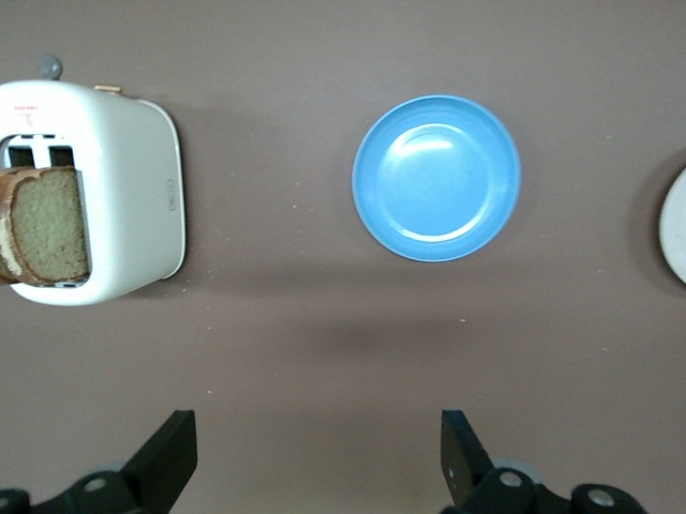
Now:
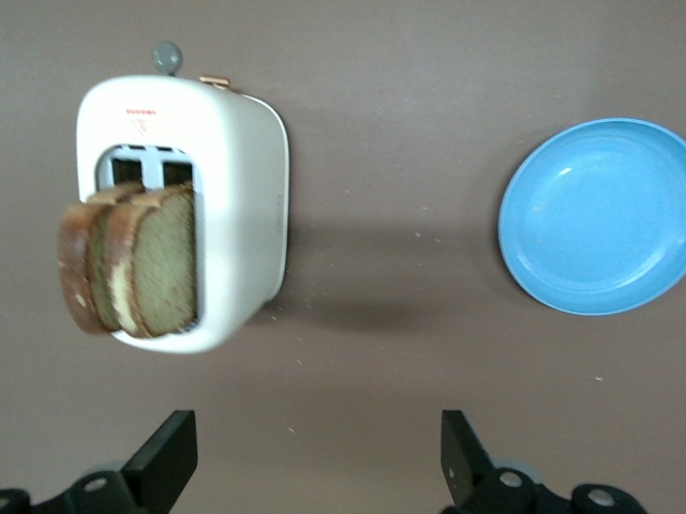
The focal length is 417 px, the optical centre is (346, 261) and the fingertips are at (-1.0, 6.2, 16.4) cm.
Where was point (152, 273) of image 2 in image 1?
[35, 229]
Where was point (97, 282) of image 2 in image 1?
out of view
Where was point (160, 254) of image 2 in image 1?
[43, 215]
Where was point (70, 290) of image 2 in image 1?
out of view
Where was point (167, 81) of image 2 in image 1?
[48, 84]
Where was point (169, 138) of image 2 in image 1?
[50, 127]
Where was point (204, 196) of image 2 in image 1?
[82, 172]
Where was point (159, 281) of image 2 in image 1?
[43, 236]
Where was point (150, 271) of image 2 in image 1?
[33, 227]
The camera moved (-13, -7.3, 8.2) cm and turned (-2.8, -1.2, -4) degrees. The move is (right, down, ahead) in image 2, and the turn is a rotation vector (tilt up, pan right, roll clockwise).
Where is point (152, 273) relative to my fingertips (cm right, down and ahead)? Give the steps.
Same point in image 1: (35, 229)
Lens distortion: small
With the camera's turn undone = (35, 229) rotated by (2.8, 1.2, 4) degrees = (50, 188)
Disparity in x = 50 - 152 = -102 px
Pixels from centre = 50 - 346 = -296 px
Depth = (focal length * move right - pixels from centre * move ahead) / disparity = (417 * (-13) - (-296) * 8.2) / (-102) = (-5421 - (-2427.2)) / (-102) = -2993.8 / (-102) = 29.4 cm
Right of the camera = (x - centre x) * depth / focal length = (152 - 346) * 29.4 / 417 = -13.7 cm
Down from the camera = (y - centre y) * depth / focal length = (273 - 261) * 29.4 / 417 = 0.8 cm
Offset = (right, down, depth) - fingertips = (-13.7, 0.8, 29.4) - (-1.0, 6.2, 16.4) = (-12.7, -5.4, 13.0) cm
Between the fingers? no
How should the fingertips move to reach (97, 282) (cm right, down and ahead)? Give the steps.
Same point in image 1: out of view, so can't triangulate
Depth ≈ 27.5 cm
Right of the camera ≈ -16.6 cm
Down from the camera ≈ 1.4 cm
Offset = (right, down, depth) - fingertips = (-16.6, 1.4, 27.5) - (-1.0, 6.2, 16.4) = (-15.6, -4.8, 11.1) cm
Between the fingers? no
